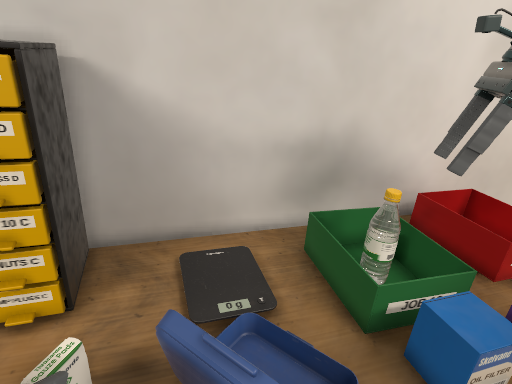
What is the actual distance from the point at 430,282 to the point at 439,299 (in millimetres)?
74

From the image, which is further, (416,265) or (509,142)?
(509,142)

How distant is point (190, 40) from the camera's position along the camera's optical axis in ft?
2.224

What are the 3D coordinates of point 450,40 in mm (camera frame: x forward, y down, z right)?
(874, -414, 532)

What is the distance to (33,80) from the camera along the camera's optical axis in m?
0.456

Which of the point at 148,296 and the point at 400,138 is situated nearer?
the point at 148,296

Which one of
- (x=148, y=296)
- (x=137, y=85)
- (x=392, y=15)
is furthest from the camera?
(x=392, y=15)

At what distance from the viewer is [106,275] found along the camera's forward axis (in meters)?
0.686

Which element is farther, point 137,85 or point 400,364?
point 137,85

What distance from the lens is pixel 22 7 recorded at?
57.4 cm

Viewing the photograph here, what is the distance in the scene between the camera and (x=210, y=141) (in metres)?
0.779

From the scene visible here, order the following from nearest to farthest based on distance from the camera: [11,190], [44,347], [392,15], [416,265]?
[11,190], [44,347], [416,265], [392,15]

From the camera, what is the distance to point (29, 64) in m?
0.445

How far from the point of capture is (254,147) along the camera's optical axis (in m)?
0.821

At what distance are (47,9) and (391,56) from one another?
779 mm

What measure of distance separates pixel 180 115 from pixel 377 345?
2.017ft

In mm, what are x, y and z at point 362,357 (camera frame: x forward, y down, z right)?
(540, 280, 180)

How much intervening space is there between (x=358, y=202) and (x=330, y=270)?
371 millimetres

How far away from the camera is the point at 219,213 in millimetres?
866

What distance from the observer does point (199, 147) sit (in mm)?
776

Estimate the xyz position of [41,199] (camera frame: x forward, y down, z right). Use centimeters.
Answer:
(49.0, 1.2, -32.9)

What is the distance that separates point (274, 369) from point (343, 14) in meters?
0.764

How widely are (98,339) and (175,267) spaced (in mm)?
220
